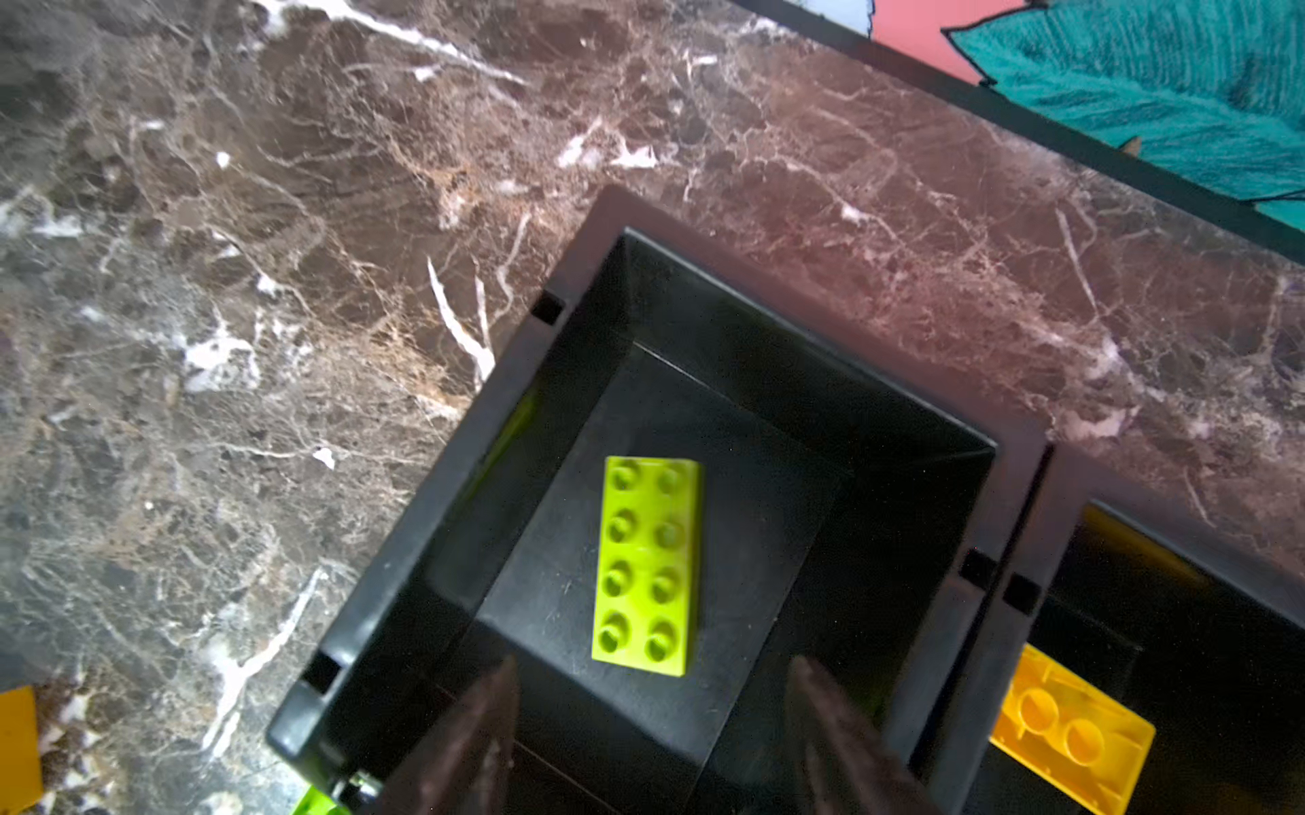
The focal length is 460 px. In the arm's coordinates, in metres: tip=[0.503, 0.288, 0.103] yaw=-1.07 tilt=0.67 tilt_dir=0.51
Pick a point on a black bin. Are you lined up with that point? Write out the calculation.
Black bin: at (410, 537)
Going straight down, the gripper lands at: (645, 633)
Gap right in the image ≈ -0.052 m
Gap up in the image ≈ 0.027 m
Image right, in the arm's axes = (cos(yaw), sin(yaw)) = (cos(-1.07), sin(-1.07)) = (0.480, -0.877)
Image up, in the arm's axes = (-sin(yaw), cos(yaw)) = (0.877, 0.480)
Move = gap right × image right + gap up × image up = -0.052 × (0.480, -0.877) + 0.027 × (0.877, 0.480) = (-0.001, 0.059) m
New position = tip + move = (0.503, 0.288) + (-0.001, 0.059) = (0.502, 0.347) m
Length of the move = √((-0.001)² + 0.059²) = 0.059 m
Lined up (within 0.02 m)? 0.059 ≥ 0.02, so no
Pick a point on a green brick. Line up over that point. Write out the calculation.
Green brick: at (648, 564)
Going straight down, the gripper lands at: (645, 633)
Gap right in the image ≈ 0.001 m
Gap up in the image ≈ 0.019 m
Image right, in the arm's axes = (cos(yaw), sin(yaw)) = (cos(-1.07), sin(-1.07)) = (0.480, -0.877)
Image up, in the arm's axes = (-sin(yaw), cos(yaw)) = (0.877, 0.480)
Move = gap right × image right + gap up × image up = 0.001 × (0.480, -0.877) + 0.019 × (0.877, 0.480) = (0.017, 0.008) m
New position = tip + move = (0.503, 0.288) + (0.017, 0.008) = (0.520, 0.296) m
Length of the move = √(0.017² + 0.008²) = 0.019 m
Lined up already (within 0.02 m)? 0.019 < 0.02, so yes
